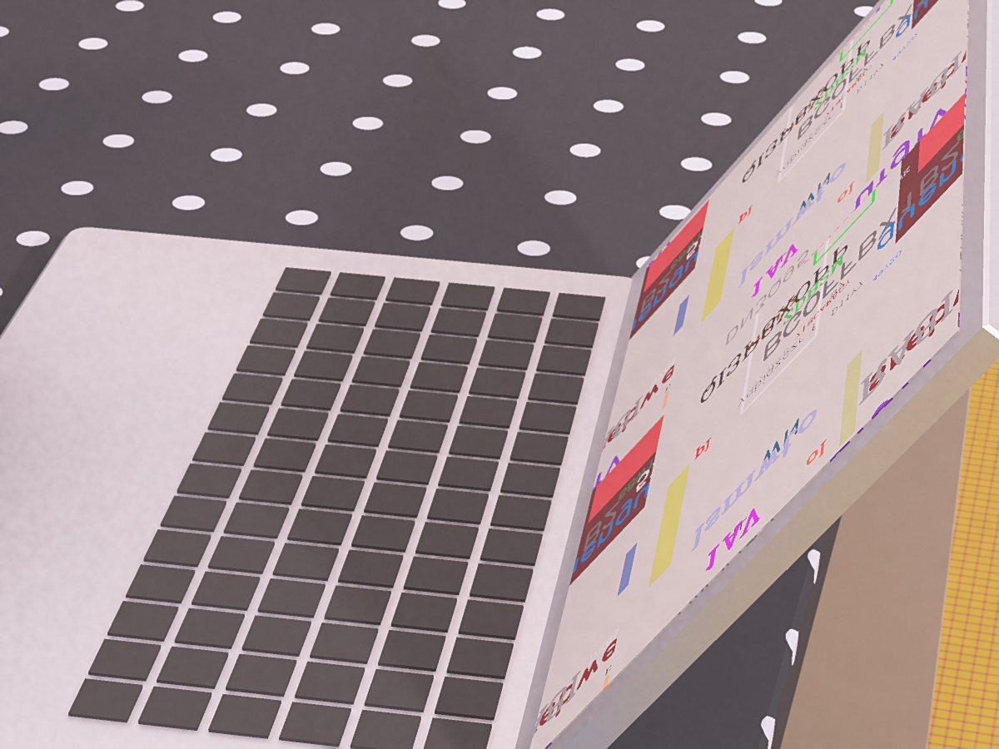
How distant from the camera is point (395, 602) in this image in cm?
80.1

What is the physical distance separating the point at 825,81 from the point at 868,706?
36.06 inches

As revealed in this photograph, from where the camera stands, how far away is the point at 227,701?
75.7cm

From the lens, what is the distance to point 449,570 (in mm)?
815

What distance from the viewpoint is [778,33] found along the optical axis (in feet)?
3.95

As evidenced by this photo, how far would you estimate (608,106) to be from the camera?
3.721 ft

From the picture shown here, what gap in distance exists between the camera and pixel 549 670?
0.76 meters

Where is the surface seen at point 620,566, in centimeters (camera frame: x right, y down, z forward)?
(3.3, 5.2, 76.3)

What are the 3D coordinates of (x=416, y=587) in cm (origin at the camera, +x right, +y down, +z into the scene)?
(-2.4, 6.1, 80.6)

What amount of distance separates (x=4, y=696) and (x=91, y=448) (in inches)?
5.10

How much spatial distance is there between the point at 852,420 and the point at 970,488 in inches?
59.06

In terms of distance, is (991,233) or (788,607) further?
(788,607)

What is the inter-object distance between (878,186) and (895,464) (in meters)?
0.92

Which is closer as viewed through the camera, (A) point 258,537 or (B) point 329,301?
(A) point 258,537

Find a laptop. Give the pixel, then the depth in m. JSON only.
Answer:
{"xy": [484, 438], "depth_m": 0.880}

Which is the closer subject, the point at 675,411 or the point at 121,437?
the point at 675,411

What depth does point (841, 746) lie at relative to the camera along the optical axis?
1.79m

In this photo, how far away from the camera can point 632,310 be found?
0.95 meters
